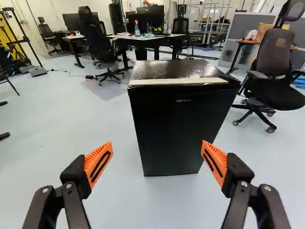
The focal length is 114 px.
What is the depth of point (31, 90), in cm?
234.3
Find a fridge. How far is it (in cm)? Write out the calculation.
Position in the image: (174, 126)
Edges: (133, 119), (226, 115)
Size in pixels = √((226 - 133)² + (119 - 115)²) = 93 px
Actual size ≈ 46.1 cm
Depth = focal length · actual size / size in pixels = 114 · 46.1 / 93 = 56.5 cm
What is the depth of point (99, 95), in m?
2.090
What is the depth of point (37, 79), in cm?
283.9
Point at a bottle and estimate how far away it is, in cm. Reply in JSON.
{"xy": [137, 28], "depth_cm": 214.7}
